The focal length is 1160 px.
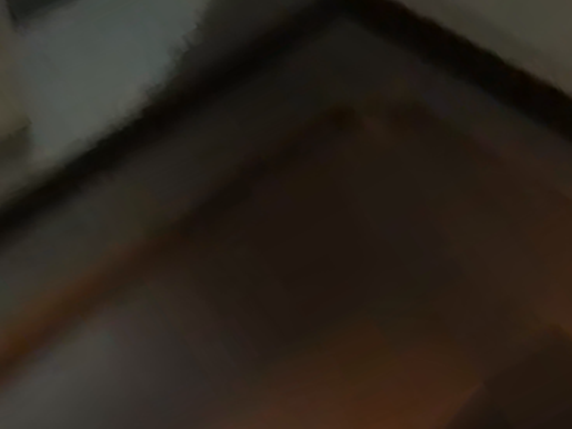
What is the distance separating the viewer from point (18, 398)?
0.817 m

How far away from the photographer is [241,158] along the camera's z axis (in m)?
0.948

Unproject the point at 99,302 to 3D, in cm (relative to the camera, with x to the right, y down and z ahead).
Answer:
(-14.0, 6.7, 87.6)

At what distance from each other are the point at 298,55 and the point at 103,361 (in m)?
0.307

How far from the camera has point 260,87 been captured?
972 millimetres

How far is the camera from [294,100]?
38.03 inches

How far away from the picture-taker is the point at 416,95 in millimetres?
978

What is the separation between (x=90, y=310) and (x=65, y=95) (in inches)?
9.46

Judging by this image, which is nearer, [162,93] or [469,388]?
[469,388]

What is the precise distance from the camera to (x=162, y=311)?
0.896m

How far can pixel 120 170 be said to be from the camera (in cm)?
92.3

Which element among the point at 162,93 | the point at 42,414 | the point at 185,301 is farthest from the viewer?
the point at 162,93

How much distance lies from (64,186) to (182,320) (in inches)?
5.47

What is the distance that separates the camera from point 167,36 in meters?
1.068

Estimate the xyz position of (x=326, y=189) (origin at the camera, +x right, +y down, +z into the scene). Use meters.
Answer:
(0.033, -0.020, 0.944)

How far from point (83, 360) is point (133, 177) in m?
0.157

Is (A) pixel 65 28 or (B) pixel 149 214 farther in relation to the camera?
(A) pixel 65 28

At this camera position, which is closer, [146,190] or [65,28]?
[146,190]

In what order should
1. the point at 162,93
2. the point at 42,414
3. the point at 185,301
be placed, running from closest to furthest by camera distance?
the point at 42,414 < the point at 185,301 < the point at 162,93

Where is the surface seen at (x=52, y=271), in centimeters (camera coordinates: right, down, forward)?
(-17.5, 4.3, 87.0)

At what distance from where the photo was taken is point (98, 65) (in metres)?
1.078

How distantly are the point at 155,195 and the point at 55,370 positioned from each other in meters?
0.166

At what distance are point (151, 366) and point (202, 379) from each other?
40 mm
